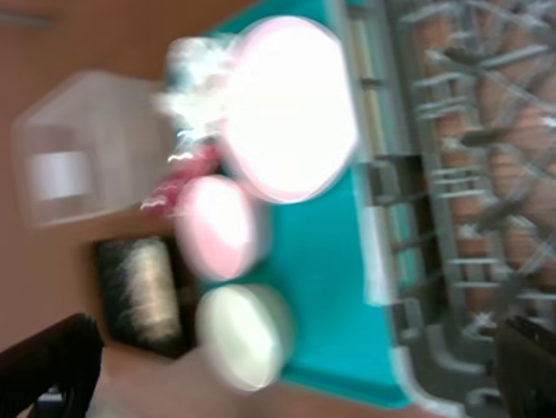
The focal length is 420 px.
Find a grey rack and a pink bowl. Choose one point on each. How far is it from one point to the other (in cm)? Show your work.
Grey rack: pixel (422, 74), depth ~ 32.0 cm
Pink bowl: pixel (290, 128), depth ~ 43.2 cm
Gap across the image ~ 10.6 cm
Depth gap = 43.2 - 32.0 = 11.2 cm
Distance = sqrt(gap across the image**2 + depth gap**2) = sqrt(10.6**2 + 11.2**2) = 15.4 cm
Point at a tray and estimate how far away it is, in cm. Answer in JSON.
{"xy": [309, 268], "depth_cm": 44.7}
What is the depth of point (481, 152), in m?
0.308
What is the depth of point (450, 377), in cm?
27.2
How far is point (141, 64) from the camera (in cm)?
59.9
